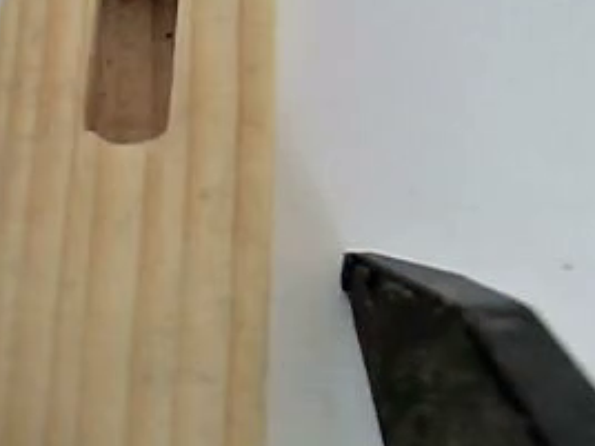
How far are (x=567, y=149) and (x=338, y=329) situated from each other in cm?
4.7

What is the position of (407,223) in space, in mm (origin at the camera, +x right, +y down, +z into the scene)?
(16, 0, 109)

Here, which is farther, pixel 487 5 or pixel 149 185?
pixel 487 5

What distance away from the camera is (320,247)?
0.348 ft

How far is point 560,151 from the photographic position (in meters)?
0.12

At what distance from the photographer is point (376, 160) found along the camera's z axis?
11.1 cm

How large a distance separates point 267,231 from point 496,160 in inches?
1.80

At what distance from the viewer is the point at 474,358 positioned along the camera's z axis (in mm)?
75

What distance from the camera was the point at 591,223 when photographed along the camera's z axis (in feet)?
0.37

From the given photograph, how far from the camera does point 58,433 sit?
0.07 meters

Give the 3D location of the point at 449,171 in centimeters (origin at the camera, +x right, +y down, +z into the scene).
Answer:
(2.3, -0.8, 11.2)

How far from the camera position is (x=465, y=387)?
2.99 inches

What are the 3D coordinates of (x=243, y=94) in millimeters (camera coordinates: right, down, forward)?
(-7, -17, 90)

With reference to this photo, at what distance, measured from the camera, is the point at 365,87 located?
11.5cm

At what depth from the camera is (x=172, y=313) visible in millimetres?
80

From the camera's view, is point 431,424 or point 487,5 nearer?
point 431,424
